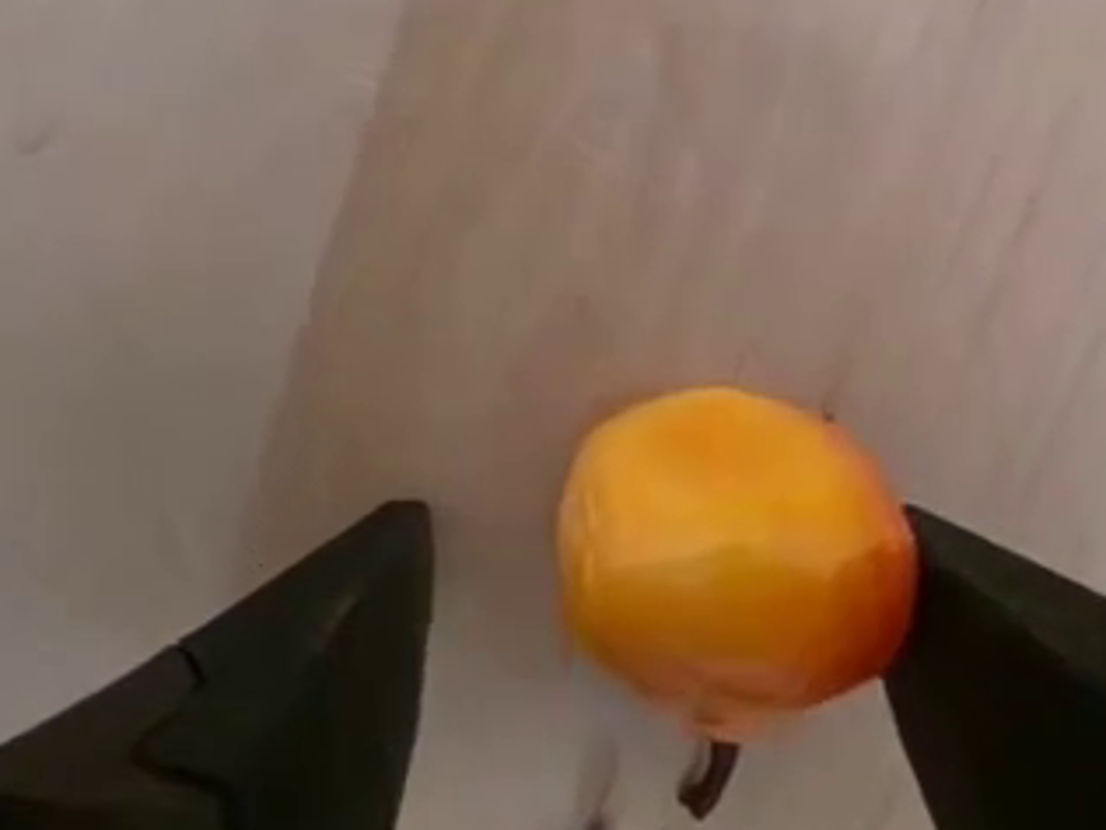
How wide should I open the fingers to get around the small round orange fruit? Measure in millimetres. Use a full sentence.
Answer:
For the small round orange fruit, the width is 29 mm.
